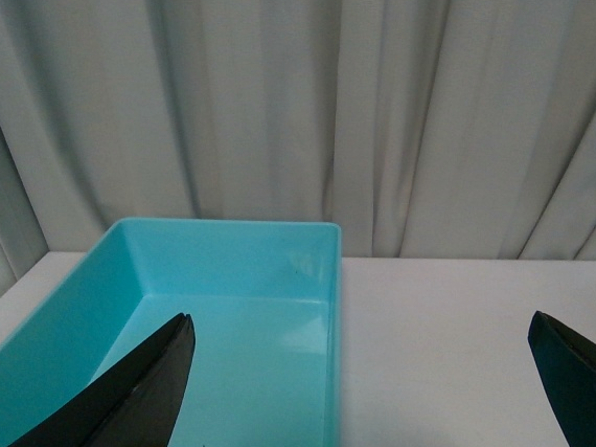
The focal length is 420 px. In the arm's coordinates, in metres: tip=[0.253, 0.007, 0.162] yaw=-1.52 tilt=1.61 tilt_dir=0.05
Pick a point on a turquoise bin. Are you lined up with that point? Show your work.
Turquoise bin: pixel (256, 283)
Where the gripper would land if lowered vertically: below the image
Gap right in the image ≈ -0.072 m
Gap up in the image ≈ 0.313 m
Image right, in the arm's axes = (cos(yaw), sin(yaw)) = (cos(-1.52), sin(-1.52)) = (0.051, -0.999)
Image up, in the arm's axes = (-sin(yaw), cos(yaw)) = (0.999, 0.051)
Move = gap right × image right + gap up × image up = -0.072 × (0.051, -0.999) + 0.313 × (0.999, 0.051) = (0.309, 0.088) m
Goal = tip + move = (0.253, 0.007) + (0.309, 0.088) = (0.562, 0.095) m
Distance to move = √(0.309² + 0.088²) = 0.321 m
Lined up (within 0.02 m)? 0.321 ≥ 0.02, so no
